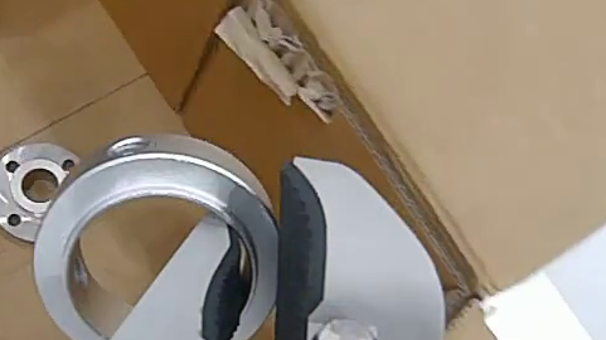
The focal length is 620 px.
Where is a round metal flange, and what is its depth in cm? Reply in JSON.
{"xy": [29, 170], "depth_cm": 32.8}
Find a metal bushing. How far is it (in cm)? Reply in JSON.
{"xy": [187, 170], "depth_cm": 12.0}
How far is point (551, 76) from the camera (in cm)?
22.7
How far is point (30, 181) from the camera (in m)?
0.335
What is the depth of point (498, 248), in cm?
22.4
